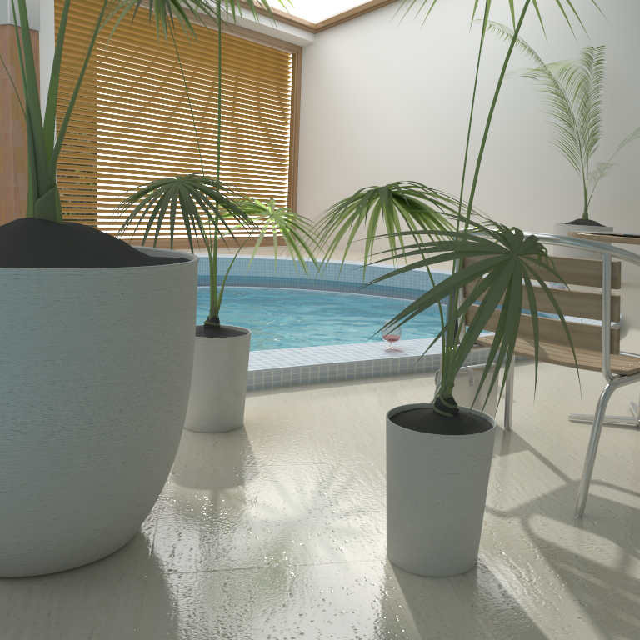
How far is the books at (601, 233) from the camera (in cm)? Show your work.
Edge pixels: (573, 234), (628, 234)
True size ≈ 20.3 cm
Apparent size = 628 - 573 = 55 px
Focal length ≈ 740 px
Distance from the camera = focal length * true size / apparent size = 740 * 20.3 / 55 = 273.1 cm
